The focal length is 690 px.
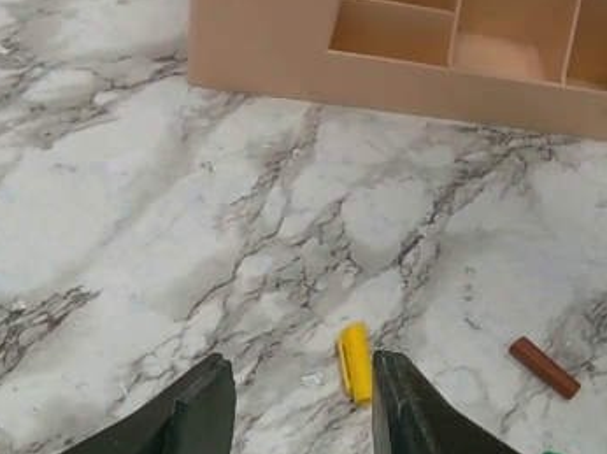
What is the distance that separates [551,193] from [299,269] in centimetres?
18.7

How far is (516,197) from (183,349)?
0.236 metres

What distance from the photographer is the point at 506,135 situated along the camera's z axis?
1.557 feet

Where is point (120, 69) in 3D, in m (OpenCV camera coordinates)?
(-0.114, -0.098, 0.445)

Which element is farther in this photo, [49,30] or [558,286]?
[49,30]

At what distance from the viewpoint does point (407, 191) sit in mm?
428

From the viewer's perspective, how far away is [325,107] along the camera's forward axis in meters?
0.458

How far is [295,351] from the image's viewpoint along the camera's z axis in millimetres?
349

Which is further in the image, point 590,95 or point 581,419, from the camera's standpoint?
point 590,95

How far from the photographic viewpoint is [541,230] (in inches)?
16.89

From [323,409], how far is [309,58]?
21.5 cm

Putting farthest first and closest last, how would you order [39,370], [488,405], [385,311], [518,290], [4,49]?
[4,49], [518,290], [385,311], [488,405], [39,370]

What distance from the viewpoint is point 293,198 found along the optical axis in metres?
0.408

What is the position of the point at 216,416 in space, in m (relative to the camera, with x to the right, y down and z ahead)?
(-0.015, 0.034, 0.122)

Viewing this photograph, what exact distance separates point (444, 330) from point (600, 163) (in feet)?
0.643

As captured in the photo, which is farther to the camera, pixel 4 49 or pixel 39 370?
pixel 4 49

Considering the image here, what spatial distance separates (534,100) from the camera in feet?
1.512

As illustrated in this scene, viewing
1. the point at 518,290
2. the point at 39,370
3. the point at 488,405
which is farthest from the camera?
the point at 518,290

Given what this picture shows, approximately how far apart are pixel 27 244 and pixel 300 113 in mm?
187

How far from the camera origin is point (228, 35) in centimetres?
41.7

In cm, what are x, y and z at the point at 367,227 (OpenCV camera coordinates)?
(3.8, 0.0, 40.5)

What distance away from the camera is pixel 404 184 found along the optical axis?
43.0 centimetres

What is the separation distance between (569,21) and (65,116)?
322 millimetres
